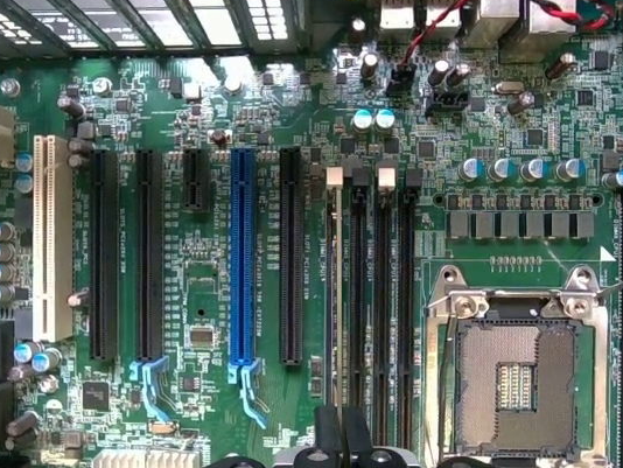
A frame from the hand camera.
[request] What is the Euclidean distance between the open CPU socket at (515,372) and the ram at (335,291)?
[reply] 8.4 centimetres.
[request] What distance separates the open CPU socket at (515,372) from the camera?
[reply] 19.4 centimetres.
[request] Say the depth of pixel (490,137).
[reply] 19.8 centimetres.
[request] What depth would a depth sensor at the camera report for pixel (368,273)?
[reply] 19.7 centimetres.
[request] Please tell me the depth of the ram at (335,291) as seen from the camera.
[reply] 19.5 centimetres.
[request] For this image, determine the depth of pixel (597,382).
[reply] 19.3 centimetres.
